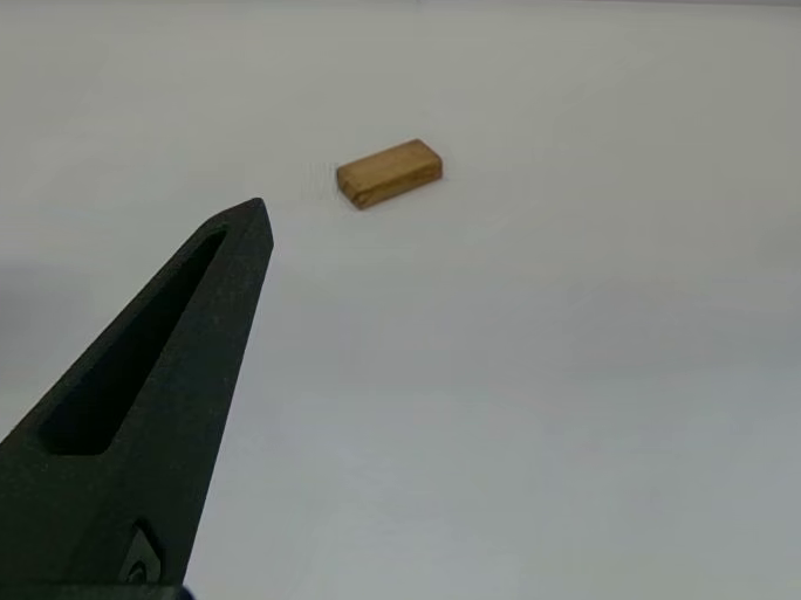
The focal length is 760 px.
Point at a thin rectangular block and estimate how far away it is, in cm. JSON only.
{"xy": [391, 172], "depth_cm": 48.9}
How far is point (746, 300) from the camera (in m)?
0.435
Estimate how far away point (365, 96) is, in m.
0.585
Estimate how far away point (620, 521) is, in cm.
33.7
